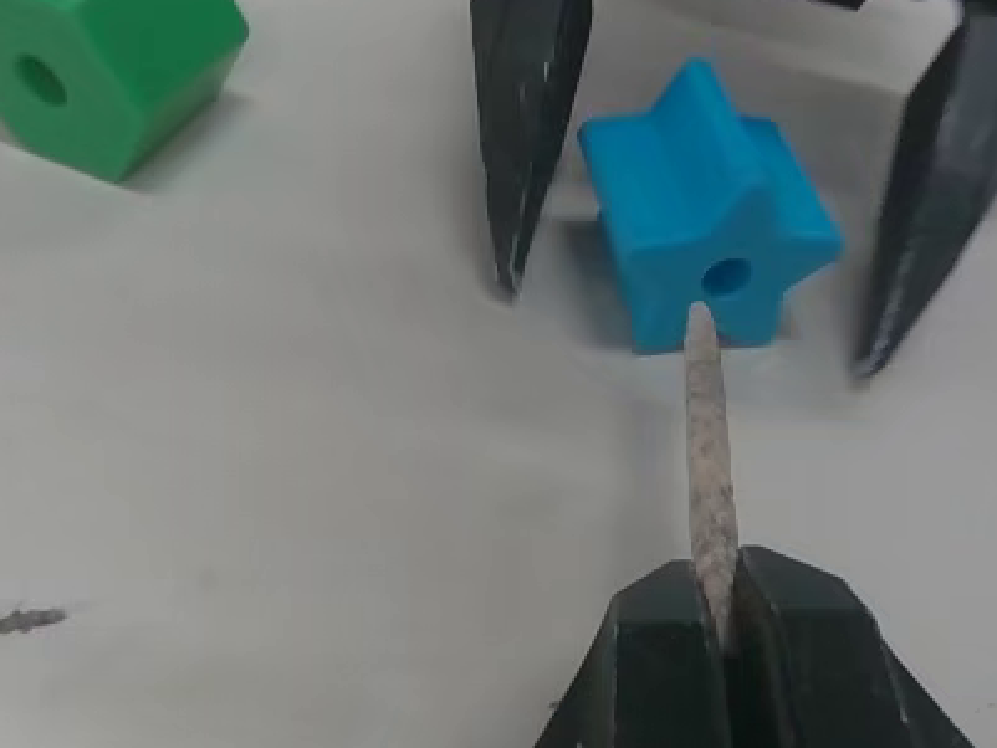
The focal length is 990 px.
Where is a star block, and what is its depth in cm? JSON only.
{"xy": [707, 239], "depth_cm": 13.2}
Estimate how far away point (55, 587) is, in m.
0.118
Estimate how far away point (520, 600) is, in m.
0.124
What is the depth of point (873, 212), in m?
0.179
